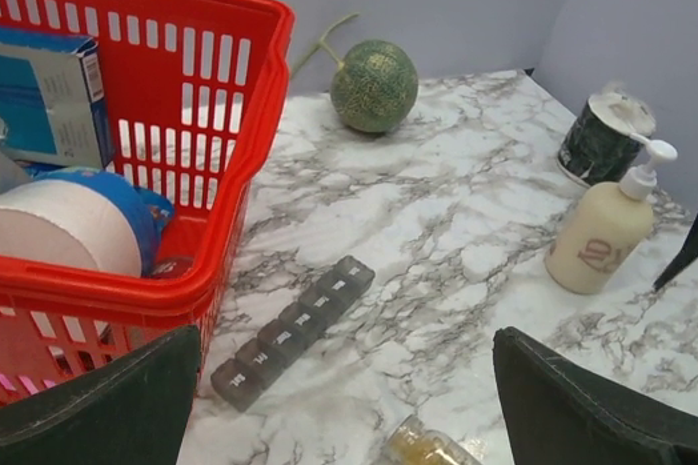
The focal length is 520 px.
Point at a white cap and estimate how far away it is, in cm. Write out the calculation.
Pixel: (637, 184)
Opposite edges: (639, 200), (655, 139)
Size in pixels = √((655 − 639)² + (200 − 139)²) = 63 px
Physical size ≈ 6.2 cm
Depth = focal length × physical size / size in pixels = 520 × 6.2 / 63 = 51.2 cm
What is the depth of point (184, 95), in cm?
51.4
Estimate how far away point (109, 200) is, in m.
0.38
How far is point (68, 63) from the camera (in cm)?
42.3
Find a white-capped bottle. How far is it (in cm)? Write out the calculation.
Pixel: (610, 220)
Opposite edges: (559, 284), (672, 145)
Size in pixels = √((672 − 559)² + (284 − 145)²) = 179 px
Physical size ≈ 19.0 cm
Depth = focal length × physical size / size in pixels = 520 × 19.0 / 179 = 55.2 cm
